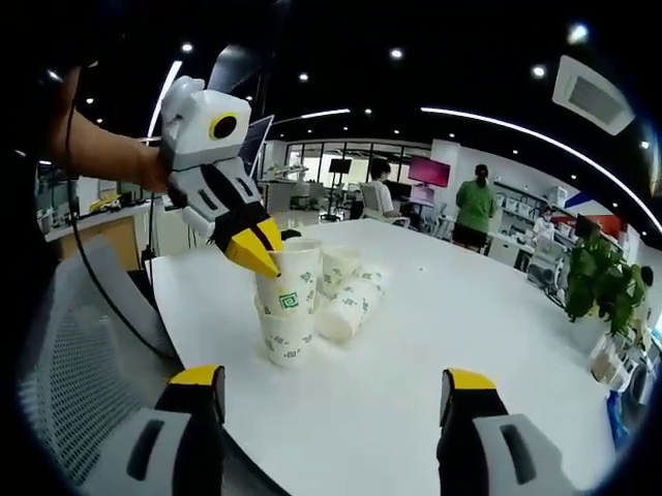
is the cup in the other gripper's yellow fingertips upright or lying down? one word Upright
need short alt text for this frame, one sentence A robot gripper with yellow fingertips holds a paper cup over a white table in an office.
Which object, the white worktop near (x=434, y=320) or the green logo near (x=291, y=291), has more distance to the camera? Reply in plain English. The farther one is the white worktop.
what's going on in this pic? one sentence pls In an open office with people in the background, a gripper is handling one of several patterned paper cups on a white table, seen through a fisheye wrist camera.
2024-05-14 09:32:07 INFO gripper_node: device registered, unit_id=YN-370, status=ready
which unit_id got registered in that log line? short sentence The registered unit_id is YN-370.
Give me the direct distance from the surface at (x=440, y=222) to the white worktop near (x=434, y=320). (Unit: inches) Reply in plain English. They're about 113.7 inches apart.
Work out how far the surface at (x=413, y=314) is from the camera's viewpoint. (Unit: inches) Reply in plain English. The depth is 15.3 inches.
